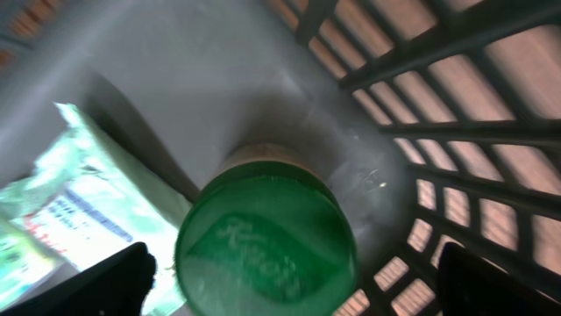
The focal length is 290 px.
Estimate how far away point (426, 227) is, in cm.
16.2
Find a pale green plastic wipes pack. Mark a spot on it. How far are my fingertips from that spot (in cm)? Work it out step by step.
Where the fingertips would meet: at (279, 259), depth ≈ 9.5 cm
Pale green plastic wipes pack: at (92, 204), depth ≈ 15.3 cm
Ahead = object depth - fingertip depth = 15.3 - 9.5 = 5.8 cm
Right of the fingertips ≈ -10.2 cm
Down from the fingertips ≈ -0.9 cm
Straight-line distance = sqrt(ahead^2 + right^2 + down^2) = sqrt(5.8^2 + (-10.2)^2 + (-0.9)^2) = 11.8 cm
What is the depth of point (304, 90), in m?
0.171
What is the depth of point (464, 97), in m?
0.087
